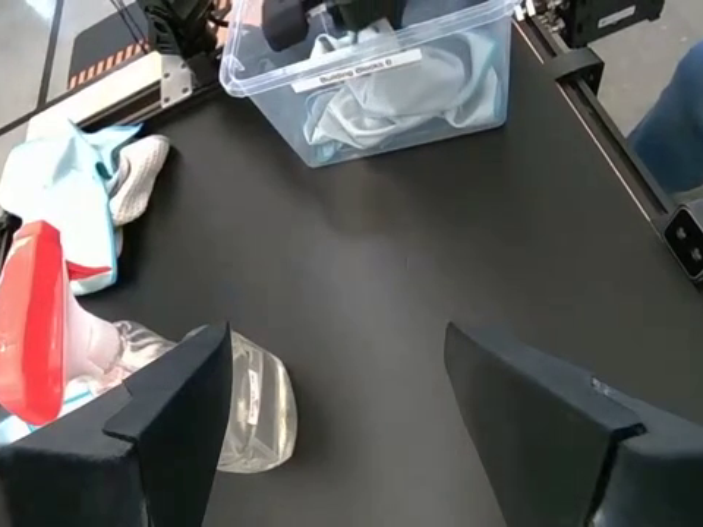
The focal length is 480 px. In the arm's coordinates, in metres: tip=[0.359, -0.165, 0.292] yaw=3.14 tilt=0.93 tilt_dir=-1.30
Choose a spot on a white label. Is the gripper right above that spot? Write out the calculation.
White label: at (406, 57)
Where the gripper would land: (451, 484)
Offset right in the picture ≈ 0.027 m (as if seen from straight overhead; perspective puts the point's pixel left of the landing spot)
Offset up in the picture ≈ 0.294 m
Picture right, in the arm's axes = (cos(yaw), sin(yaw)) = (cos(3.14), sin(3.14)) = (-1.000, 0.002)
Picture up, in the arm's axes = (-sin(yaw), cos(yaw)) = (-0.002, -1.000)
Move = offset right · picture right + offset up · picture up = 0.027 · (-1.000, 0.002) + 0.294 · (-0.002, -1.000) = (-0.028, -0.294) m
Target = tip + move = (0.359, -0.165) + (-0.028, -0.294) = (0.331, -0.459) m
Distance to move = √((-0.028)² + (-0.294)²) = 0.295 m
Lined up (within 0.02 m)? 0.295 ≥ 0.02, so no
